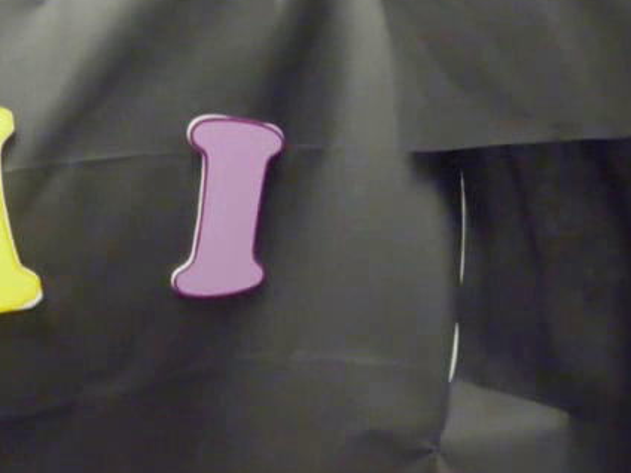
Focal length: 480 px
Q1. quick check: the point at (209,366) or the point at (67,310) closer to cam?
A1. point at (67,310)

Q2. Range to the point at (24,85) (meters)?
A2. 0.504

Q3. Is the point at (509,295) more than 0.3 m from where the picture was taken?
A3. Yes.

